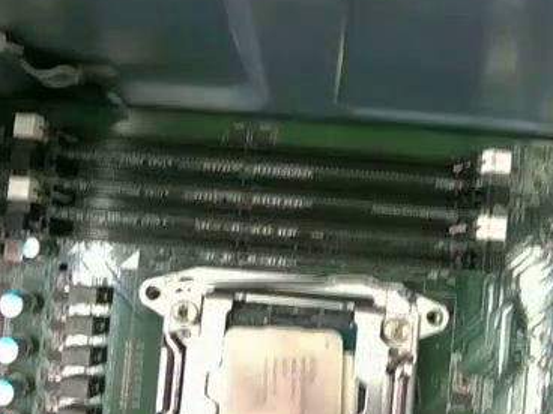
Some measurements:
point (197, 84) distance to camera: 8 inches
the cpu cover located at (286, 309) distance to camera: 8 inches
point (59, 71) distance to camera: 7 inches
